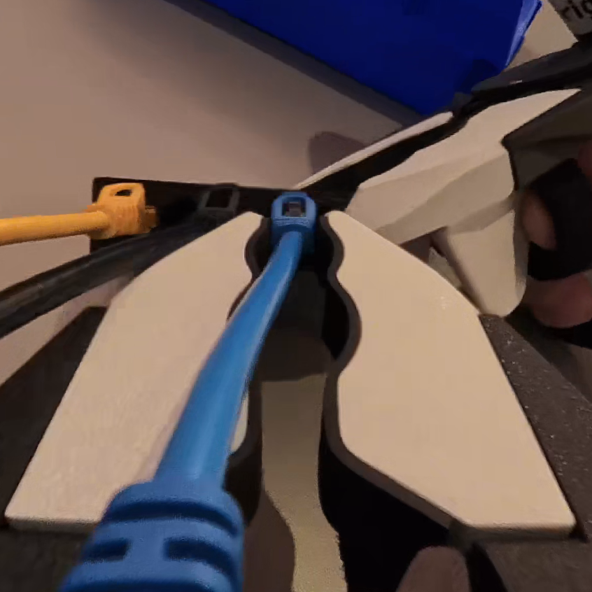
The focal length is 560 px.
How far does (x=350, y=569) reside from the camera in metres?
0.170

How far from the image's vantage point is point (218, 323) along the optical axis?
0.093m

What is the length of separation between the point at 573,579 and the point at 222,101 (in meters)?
0.276

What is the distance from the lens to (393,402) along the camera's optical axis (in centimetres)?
8.0

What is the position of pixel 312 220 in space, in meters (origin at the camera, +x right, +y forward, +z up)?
(0.004, 0.130, 0.018)

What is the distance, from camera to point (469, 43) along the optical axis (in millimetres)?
291

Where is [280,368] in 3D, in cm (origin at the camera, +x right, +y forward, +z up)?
(-0.5, 20.5, -2.5)

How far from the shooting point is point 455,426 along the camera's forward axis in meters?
0.077

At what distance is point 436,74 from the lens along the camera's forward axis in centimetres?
31.3

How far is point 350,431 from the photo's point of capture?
0.076 meters

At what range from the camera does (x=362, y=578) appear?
0.169 meters

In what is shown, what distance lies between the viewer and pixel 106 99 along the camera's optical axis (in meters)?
0.269

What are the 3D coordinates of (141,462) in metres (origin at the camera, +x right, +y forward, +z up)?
(-0.019, 0.071, -0.020)
